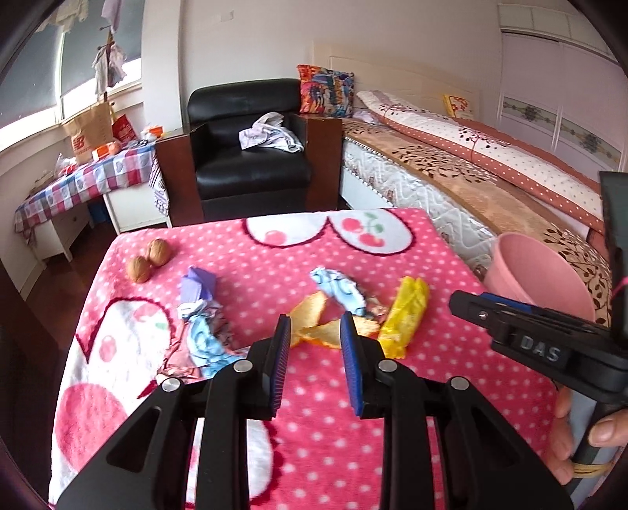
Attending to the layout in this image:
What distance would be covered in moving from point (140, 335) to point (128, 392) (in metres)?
0.065

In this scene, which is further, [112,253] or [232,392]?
[112,253]

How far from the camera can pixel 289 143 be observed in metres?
1.138

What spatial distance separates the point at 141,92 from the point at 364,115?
1597mm

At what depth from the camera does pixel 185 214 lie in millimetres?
1085

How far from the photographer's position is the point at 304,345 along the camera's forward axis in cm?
20.3

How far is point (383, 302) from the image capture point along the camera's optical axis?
24.4cm

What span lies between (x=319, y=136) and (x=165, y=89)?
115.4 centimetres

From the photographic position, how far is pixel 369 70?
1.332m

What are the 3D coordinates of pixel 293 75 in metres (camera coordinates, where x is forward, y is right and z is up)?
(1.343, -0.152, 1.286)

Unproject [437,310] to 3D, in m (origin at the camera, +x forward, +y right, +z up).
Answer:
(0.233, 0.132, -0.056)

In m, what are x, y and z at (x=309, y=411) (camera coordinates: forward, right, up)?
(0.155, -0.004, -0.115)

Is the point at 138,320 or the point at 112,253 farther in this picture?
the point at 112,253

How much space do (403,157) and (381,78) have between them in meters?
1.210

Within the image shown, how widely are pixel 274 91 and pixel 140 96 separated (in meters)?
1.005

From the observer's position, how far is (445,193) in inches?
22.85

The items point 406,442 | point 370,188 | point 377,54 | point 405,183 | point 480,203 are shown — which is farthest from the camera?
point 377,54

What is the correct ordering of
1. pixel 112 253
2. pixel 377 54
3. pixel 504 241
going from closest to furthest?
pixel 112 253 < pixel 504 241 < pixel 377 54

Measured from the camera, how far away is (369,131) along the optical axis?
3.443 feet

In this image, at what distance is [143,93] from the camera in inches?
40.57

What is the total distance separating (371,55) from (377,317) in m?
1.909

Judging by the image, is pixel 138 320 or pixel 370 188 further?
pixel 370 188

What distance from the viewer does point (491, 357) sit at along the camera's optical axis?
0.178 metres
